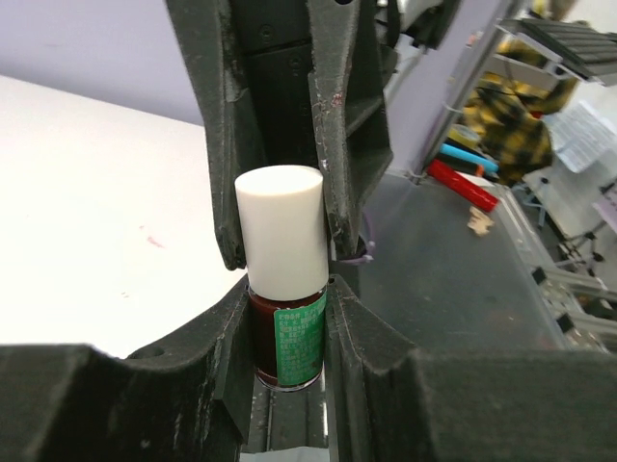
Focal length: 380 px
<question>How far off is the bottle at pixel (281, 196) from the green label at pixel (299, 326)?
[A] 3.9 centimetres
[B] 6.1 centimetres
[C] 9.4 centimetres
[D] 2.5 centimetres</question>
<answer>[A]</answer>
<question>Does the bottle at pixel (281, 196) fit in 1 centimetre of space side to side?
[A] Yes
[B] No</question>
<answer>[B]</answer>
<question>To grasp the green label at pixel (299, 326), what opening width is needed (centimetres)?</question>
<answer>1.4 centimetres</answer>
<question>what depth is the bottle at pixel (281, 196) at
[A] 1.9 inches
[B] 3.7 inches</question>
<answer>[B]</answer>
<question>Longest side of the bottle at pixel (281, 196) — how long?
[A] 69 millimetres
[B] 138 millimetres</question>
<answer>[A]</answer>
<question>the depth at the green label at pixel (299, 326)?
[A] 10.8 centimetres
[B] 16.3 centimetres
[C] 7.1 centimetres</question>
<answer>[A]</answer>
